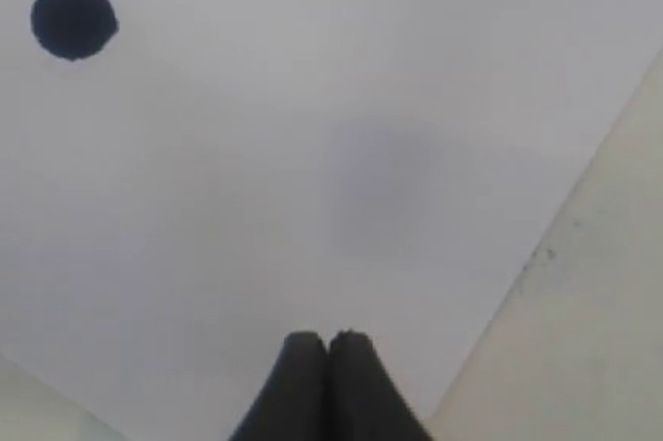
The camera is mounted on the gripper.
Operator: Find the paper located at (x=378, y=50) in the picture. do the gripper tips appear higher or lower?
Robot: Lower.
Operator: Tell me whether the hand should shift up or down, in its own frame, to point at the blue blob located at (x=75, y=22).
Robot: Up.
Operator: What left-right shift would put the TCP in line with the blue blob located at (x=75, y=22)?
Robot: Left 1.9 inches.
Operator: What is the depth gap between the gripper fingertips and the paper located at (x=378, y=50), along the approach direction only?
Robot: Roughly 2.1 inches.
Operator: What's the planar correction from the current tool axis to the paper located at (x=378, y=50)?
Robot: Right 0.4 inches, up 1.7 inches.
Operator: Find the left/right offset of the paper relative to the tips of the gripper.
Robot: Right 0.4 inches.
